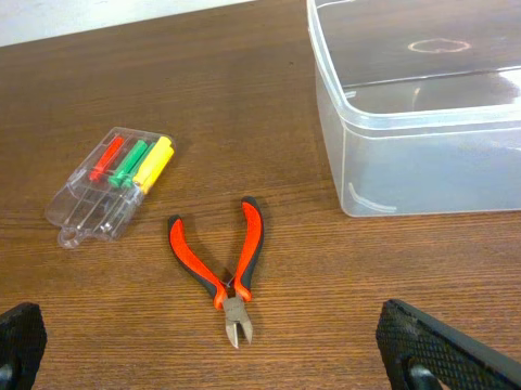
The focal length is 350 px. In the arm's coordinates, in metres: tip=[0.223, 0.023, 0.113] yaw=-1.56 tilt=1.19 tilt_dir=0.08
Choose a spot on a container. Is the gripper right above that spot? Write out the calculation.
Container: at (437, 69)
Spot straight below the gripper: below the picture
Gap right in the picture ~ 0.193 m
Gap up in the picture ~ 0.266 m
Picture right, in the arm's axes = (cos(yaw), sin(yaw)) = (cos(-1.56), sin(-1.56)) = (0.011, -1.000)
Picture up, in the arm's axes = (-sin(yaw), cos(yaw)) = (1.000, 0.011)
Move = gap right * picture right + gap up * picture up = 0.193 * (0.011, -1.000) + 0.266 * (1.000, 0.011) = (0.268, -0.190) m
Goal = tip + move = (0.223, 0.023) + (0.268, -0.190) = (0.491, -0.167) m
Distance to move = sqrt(0.268**2 + (-0.190)**2) = 0.329 m
Lined up (within 0.02 m)? 0.329 >= 0.02, so no
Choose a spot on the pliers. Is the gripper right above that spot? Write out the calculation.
Pliers: at (226, 302)
Spot straight below the gripper: below the picture
Gap right in the picture ~ -0.011 m
Gap up in the picture ~ 0.059 m
Picture right, in the arm's axes = (cos(yaw), sin(yaw)) = (cos(-1.56), sin(-1.56)) = (0.011, -1.000)
Picture up, in the arm's axes = (-sin(yaw), cos(yaw)) = (1.000, 0.011)
Move = gap right * picture right + gap up * picture up = -0.011 * (0.011, -1.000) + 0.059 * (1.000, 0.011) = (0.059, 0.012) m
Goal = tip + move = (0.223, 0.023) + (0.059, 0.012) = (0.282, 0.035) m
Distance to move = sqrt(0.059**2 + 0.012**2) = 0.060 m
Lined up (within 0.02 m)? 0.060 >= 0.02, so no
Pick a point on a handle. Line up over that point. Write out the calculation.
Handle: at (250, 206)
Spot straight below the gripper: below the picture
Gap right in the picture ~ 0.008 m
Gap up in the picture ~ 0.132 m
Picture right, in the arm's axes = (cos(yaw), sin(yaw)) = (cos(-1.56), sin(-1.56)) = (0.011, -1.000)
Picture up, in the arm's axes = (-sin(yaw), cos(yaw)) = (1.000, 0.011)
Move = gap right * picture right + gap up * picture up = 0.008 * (0.011, -1.000) + 0.132 * (1.000, 0.011) = (0.132, -0.007) m
Goal = tip + move = (0.223, 0.023) + (0.132, -0.007) = (0.355, 0.016) m
Distance to move = sqrt(0.132**2 + (-0.007)**2) = 0.132 m
Lined up to begin with (within 0.02 m)? 0.132 >= 0.02, so no
